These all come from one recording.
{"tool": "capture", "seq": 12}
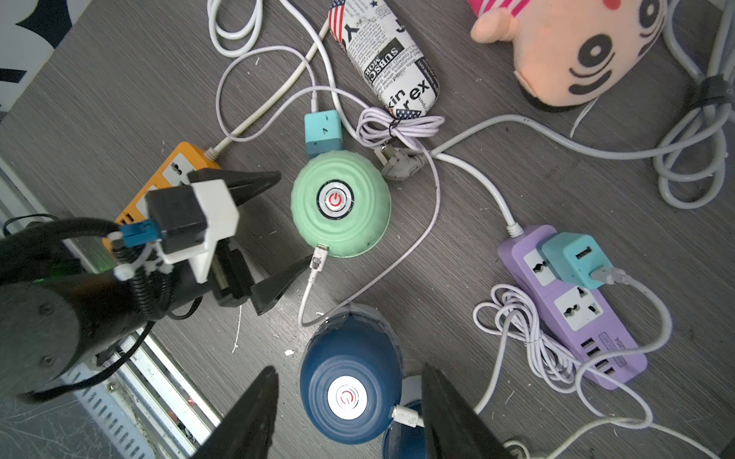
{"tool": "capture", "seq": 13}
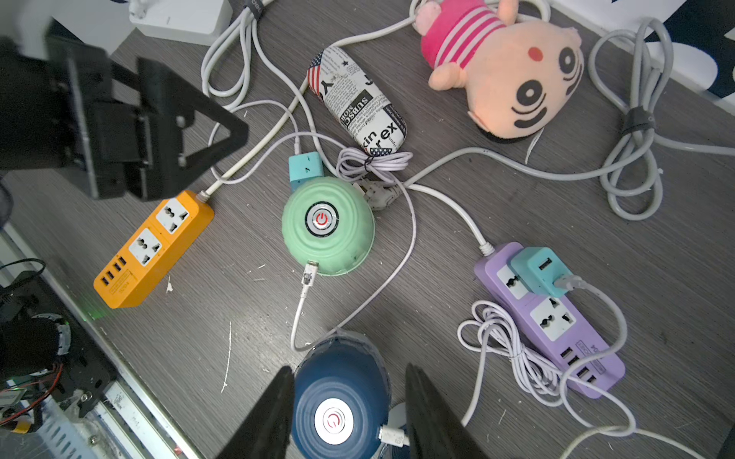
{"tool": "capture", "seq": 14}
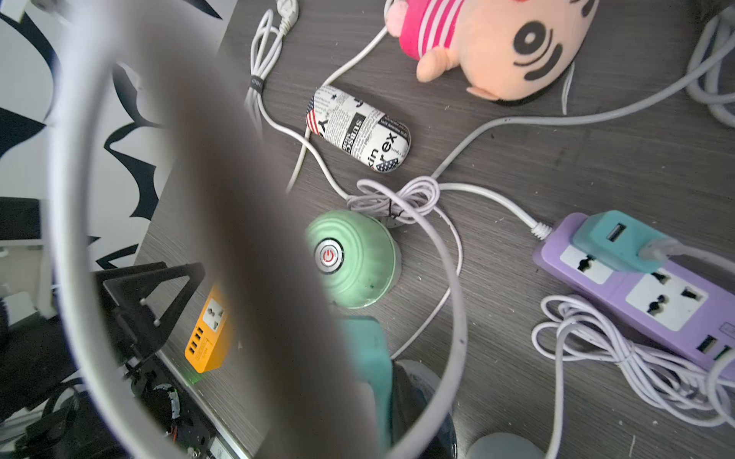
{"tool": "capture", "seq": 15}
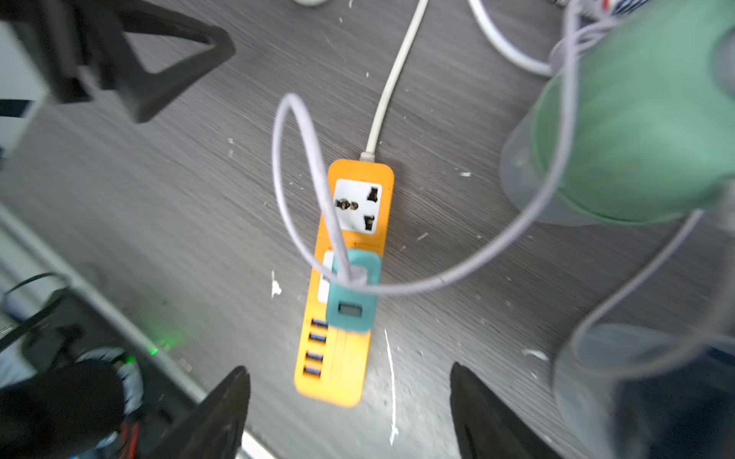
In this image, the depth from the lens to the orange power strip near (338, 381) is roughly 16.4 cm.
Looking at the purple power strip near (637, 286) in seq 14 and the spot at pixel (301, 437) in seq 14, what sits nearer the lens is the spot at pixel (301, 437) in seq 14.
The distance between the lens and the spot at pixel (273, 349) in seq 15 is 20.8 cm.
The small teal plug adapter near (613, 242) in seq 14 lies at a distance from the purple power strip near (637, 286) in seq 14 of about 5.8 cm.
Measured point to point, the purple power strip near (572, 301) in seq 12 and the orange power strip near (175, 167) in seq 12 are 45.2 cm apart.
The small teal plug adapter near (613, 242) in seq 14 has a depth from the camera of 17.4 cm.
